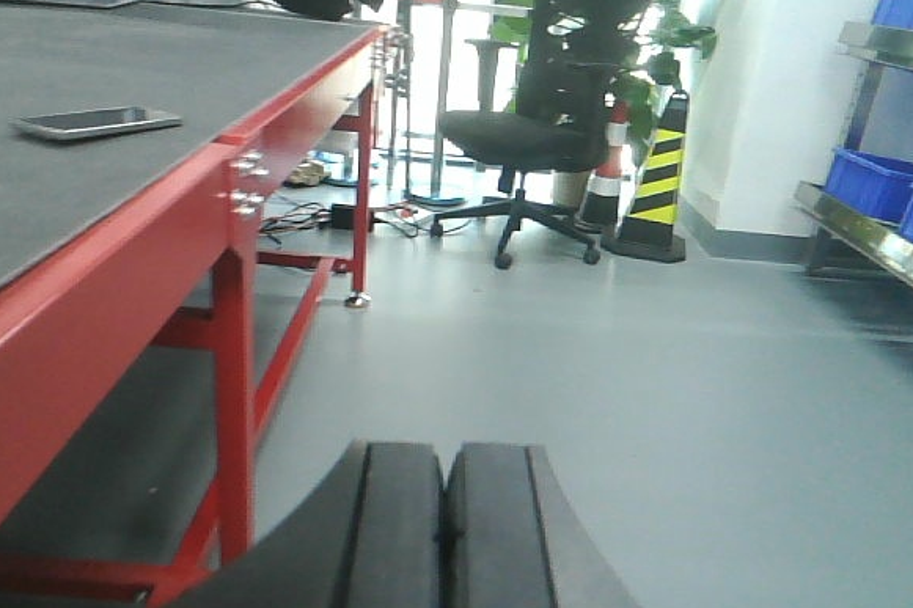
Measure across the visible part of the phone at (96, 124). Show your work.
True size ≈ 15.5 cm
Edges: (17, 133), (176, 115)
Apparent size = √((176 - 17)² + (133 - 115)²) = 160 px
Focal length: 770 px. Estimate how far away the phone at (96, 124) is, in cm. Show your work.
Depth = focal length · true size / apparent size = 770 · 15.5 / 160 = 74.6 cm
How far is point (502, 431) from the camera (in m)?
1.796
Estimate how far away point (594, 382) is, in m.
2.046
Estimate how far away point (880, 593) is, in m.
1.409
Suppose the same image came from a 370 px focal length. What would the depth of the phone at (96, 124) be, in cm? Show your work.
Depth = focal length · true size / apparent size = 370 · 15.5 / 160 = 35.8 cm
